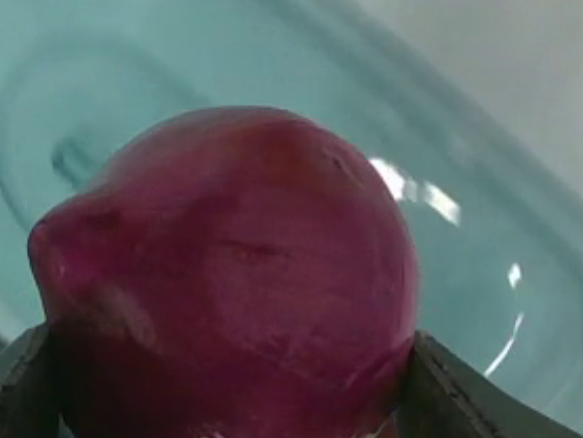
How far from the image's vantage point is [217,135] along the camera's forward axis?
0.147 meters

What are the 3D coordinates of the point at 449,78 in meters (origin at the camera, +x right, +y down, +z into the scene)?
(0.056, -0.051, 0.303)

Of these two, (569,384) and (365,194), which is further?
(569,384)

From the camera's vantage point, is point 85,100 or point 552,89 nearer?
point 552,89

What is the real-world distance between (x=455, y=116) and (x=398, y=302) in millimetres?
178

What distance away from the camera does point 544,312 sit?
1.033 ft

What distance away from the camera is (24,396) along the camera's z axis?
11.4cm

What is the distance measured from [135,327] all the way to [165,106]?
21.2 centimetres

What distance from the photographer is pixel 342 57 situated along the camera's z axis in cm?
31.0

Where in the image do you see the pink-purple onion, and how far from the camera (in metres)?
(230,308), 0.129 metres

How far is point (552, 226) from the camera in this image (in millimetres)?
307

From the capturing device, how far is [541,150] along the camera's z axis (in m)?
0.302

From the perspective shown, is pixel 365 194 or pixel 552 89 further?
pixel 552 89

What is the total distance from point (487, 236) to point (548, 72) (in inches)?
2.47

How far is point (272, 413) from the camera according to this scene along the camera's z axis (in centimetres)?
13.0

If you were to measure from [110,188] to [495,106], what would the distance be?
19.4 centimetres

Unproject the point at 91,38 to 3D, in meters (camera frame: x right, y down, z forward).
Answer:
(-0.082, -0.073, 0.332)

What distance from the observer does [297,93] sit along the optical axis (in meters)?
0.317
